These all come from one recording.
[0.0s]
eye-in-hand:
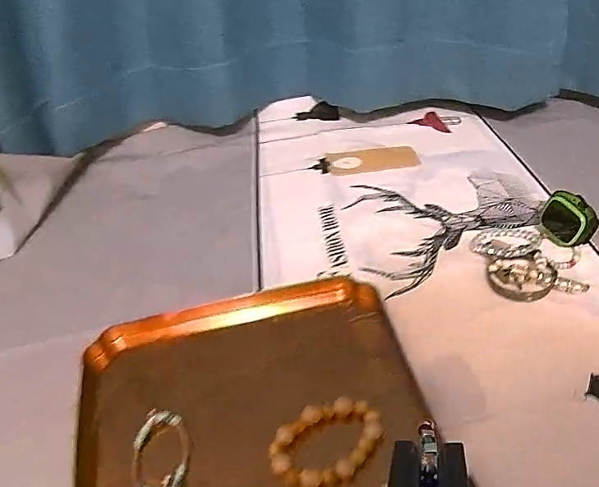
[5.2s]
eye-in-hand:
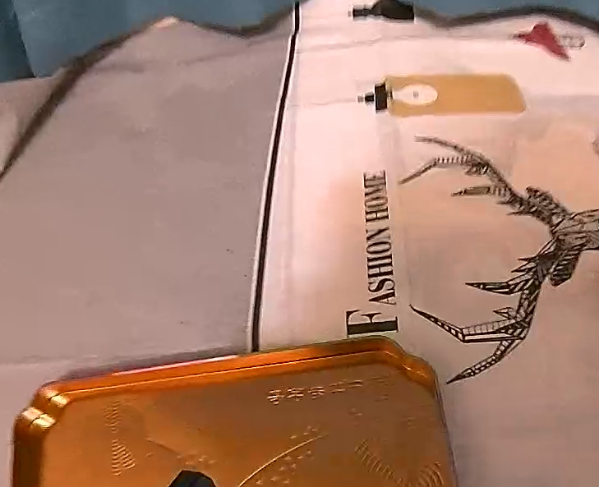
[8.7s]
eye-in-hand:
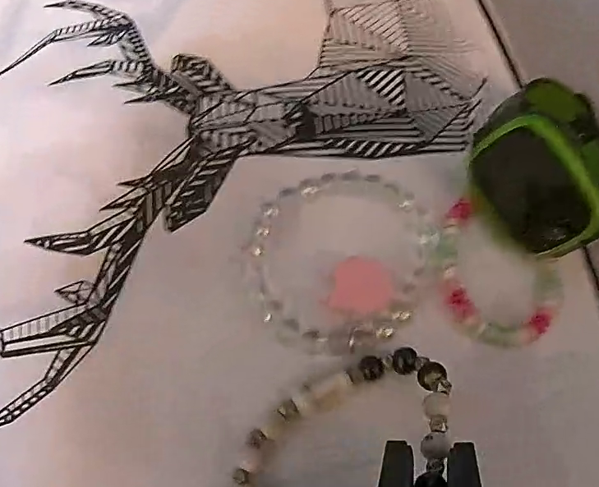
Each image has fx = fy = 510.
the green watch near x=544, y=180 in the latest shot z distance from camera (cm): 14
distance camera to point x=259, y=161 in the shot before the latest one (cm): 38
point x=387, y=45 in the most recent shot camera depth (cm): 21
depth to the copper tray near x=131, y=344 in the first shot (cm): 42
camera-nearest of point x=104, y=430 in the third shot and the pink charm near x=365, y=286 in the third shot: point x=104, y=430 in the third shot
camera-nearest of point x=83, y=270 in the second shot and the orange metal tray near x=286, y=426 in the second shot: orange metal tray near x=286, y=426 in the second shot
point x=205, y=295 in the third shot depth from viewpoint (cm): 15
